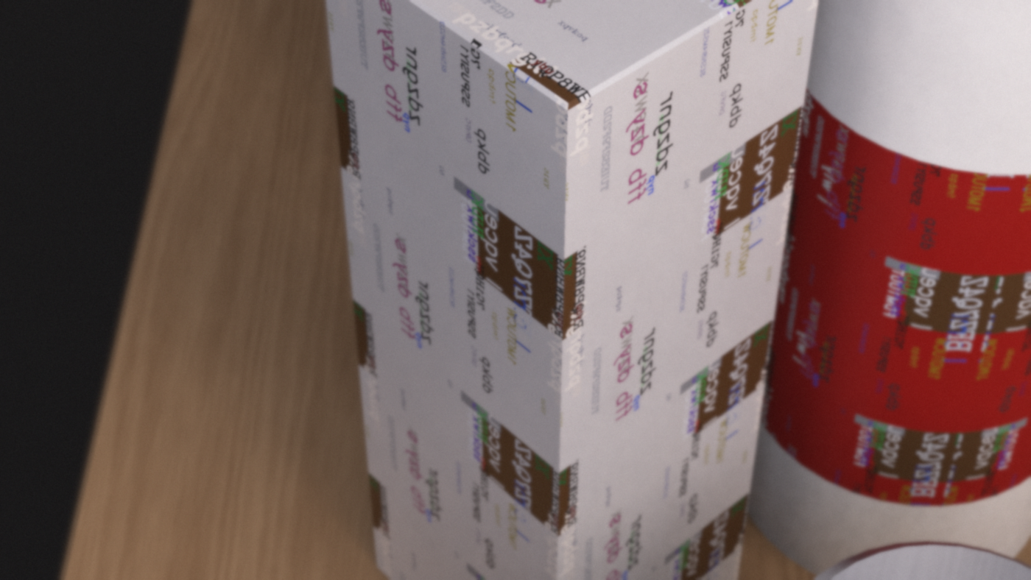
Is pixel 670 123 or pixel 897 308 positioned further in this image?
pixel 897 308

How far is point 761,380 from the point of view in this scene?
1.489 feet

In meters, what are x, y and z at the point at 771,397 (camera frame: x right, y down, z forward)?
(0.067, 0.028, 0.494)

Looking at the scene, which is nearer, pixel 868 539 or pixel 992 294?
pixel 992 294

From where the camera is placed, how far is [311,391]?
1.861 ft

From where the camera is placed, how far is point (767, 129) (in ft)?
1.276

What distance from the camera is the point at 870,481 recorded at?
1.585ft

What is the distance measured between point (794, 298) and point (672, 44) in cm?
13.1

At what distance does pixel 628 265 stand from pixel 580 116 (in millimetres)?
50

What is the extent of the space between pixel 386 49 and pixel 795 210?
122mm

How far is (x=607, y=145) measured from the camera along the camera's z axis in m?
0.350

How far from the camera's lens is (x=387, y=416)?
0.463 metres

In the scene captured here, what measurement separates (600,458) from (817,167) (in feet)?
0.276

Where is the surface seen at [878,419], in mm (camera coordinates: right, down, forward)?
(90, 32, 466)

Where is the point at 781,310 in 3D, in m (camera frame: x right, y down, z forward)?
(0.067, 0.005, 0.472)

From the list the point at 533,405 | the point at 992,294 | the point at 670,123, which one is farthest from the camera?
the point at 992,294

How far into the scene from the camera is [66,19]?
170.9 centimetres

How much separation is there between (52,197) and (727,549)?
44.91 inches

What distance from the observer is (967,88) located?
0.390 meters

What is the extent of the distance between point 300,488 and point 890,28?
234 mm

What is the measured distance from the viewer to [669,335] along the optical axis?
0.408 meters

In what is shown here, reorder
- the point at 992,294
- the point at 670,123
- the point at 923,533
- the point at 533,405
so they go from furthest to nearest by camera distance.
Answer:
1. the point at 923,533
2. the point at 992,294
3. the point at 533,405
4. the point at 670,123
